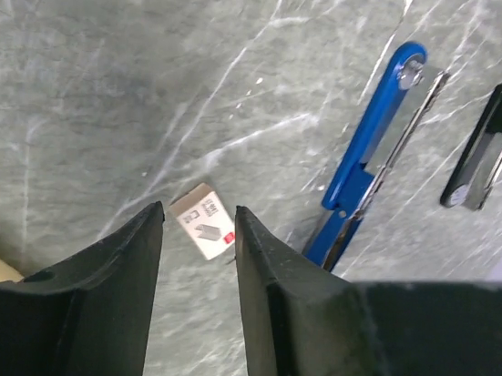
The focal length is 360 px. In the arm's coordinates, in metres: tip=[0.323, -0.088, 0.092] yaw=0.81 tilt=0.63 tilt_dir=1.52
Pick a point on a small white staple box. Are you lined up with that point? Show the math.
Small white staple box: pixel (205, 220)
Where the gripper would land if it went straight down: (138, 142)
Error right in the picture ~ 0.037 m
Error up in the picture ~ -0.061 m
Picture right, in the arm's axes = (cos(yaw), sin(yaw)) = (cos(0.81), sin(0.81)) = (0.689, 0.724)
Picture up, in the arm's axes = (-sin(yaw), cos(yaw)) = (-0.724, 0.689)
Move = error right * picture right + error up * picture up = 0.037 * (0.689, 0.724) + (-0.061) * (-0.724, 0.689) = (0.070, -0.015) m
New position = tip + move = (0.323, -0.088) + (0.070, -0.015) = (0.393, -0.103) m
Distance to move = sqrt(0.070**2 + (-0.015)**2) = 0.072 m
Lined up (within 0.02 m)? 0.072 >= 0.02, so no
